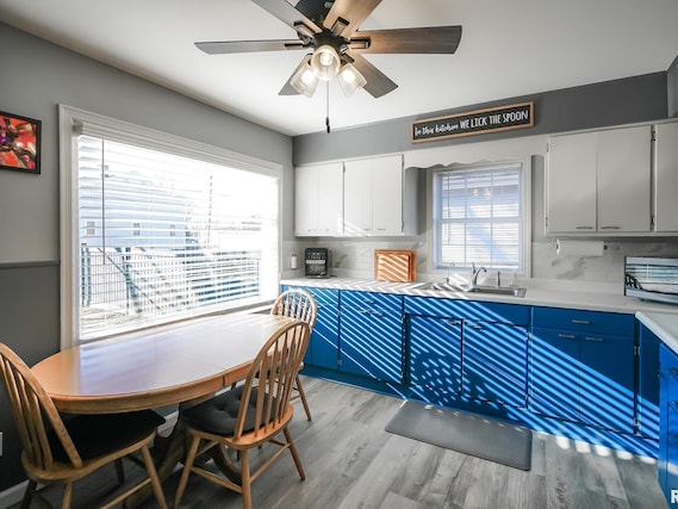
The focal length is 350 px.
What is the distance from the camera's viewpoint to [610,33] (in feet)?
6.51

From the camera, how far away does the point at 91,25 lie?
6.49 ft

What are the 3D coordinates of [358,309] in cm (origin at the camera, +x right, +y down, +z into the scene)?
(18, 52, 330)

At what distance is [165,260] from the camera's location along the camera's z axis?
9.06 ft

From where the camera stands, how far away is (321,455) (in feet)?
7.46

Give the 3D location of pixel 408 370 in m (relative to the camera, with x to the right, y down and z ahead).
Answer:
(0.61, 1.02, 3.08)

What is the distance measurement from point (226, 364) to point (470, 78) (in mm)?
2524

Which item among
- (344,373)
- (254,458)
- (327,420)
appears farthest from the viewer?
(344,373)

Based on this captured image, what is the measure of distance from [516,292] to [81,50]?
3.51 m

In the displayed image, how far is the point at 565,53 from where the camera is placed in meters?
2.20

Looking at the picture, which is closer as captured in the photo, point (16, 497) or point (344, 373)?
point (16, 497)

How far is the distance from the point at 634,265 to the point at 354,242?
2.48 metres

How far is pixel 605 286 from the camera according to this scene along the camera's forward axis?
9.10 feet

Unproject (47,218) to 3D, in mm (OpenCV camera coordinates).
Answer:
(-1703, -208, 2090)

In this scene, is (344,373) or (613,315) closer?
(613,315)

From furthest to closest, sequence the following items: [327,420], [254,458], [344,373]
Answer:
[344,373], [327,420], [254,458]

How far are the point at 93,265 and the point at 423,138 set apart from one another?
9.30ft

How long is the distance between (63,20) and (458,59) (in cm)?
230

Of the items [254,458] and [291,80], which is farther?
[254,458]

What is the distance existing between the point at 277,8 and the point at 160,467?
2300 mm

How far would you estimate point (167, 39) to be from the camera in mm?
2126

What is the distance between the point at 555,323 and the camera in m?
2.44

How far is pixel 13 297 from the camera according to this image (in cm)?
196
